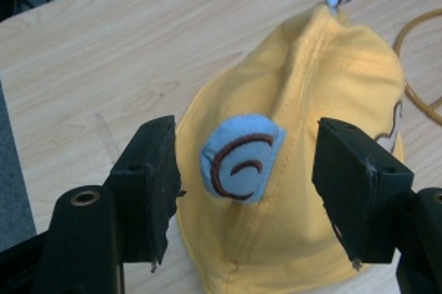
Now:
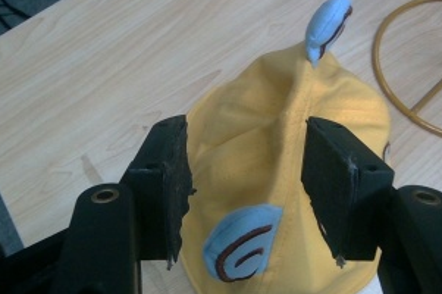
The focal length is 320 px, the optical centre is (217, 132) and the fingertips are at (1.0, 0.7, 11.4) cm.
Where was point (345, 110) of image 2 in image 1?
[359, 62]
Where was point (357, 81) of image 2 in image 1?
[374, 34]
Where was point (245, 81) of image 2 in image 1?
[264, 47]
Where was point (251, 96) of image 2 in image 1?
[268, 55]
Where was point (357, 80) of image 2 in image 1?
[374, 33]
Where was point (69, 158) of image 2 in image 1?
[85, 113]
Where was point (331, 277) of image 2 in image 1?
[328, 233]
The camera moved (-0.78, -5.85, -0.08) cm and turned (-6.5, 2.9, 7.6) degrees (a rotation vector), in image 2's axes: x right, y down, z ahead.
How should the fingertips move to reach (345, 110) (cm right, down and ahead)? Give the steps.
In image 1: (359, 62)
Lens distortion: small
With the camera's turn undone = (359, 62) rotated by (6.5, -2.9, -7.6) degrees = (332, 7)
Disparity in y = 7 - 110 = -103 px
Pixels from centre = 7 - 132 = -125 px
Depth = (focal length · move down - pixels from centre · move ahead) / disparity = (320 · (-5.85) - (-125) · (-0.08)) / (-103) = (-1872 - 10) / (-103) = -1882 / (-103) = 18.3 cm
Right of the camera = (x - centre x) · depth / focal length = (345 - 217) · 18.3 / 320 = 7.3 cm
Down from the camera = (y - centre y) · depth / focal length = (110 - 132) · 18.3 / 320 = -1.3 cm
Offset = (right, down, depth) - fingertips = (7.3, -1.3, 18.3) - (1.0, 0.7, 11.4) = (6.3, -2.0, 6.9) cm
Would the fingertips close on that exact spot? no
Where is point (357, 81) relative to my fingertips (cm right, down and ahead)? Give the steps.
In image 1: (374, 34)
Lens distortion: small
With the camera's turn undone = (374, 34) rotated by (6.5, -2.9, -7.6) degrees = (344, -24)
Disparity in y = -24 - 81 = -105 px
Pixels from centre = -24 - 132 = -156 px
Depth = (focal length · move down - pixels from centre · move ahead) / disparity = (320 · (-5.85) - (-156) · (-0.08)) / (-105) = (-1872 - 12.48) / (-105) = -1884.48 / (-105) = 17.9 cm
Right of the camera = (x - centre x) · depth / focal length = (357 - 217) · 17.9 / 320 = 7.8 cm
Down from the camera = (y - centre y) · depth / focal length = (81 - 132) · 17.9 / 320 = -2.9 cm
Offset = (right, down, depth) - fingertips = (7.8, -2.9, 17.9) - (1.0, 0.7, 11.4) = (6.8, -3.6, 6.5) cm
Would the fingertips close on that exact spot? no
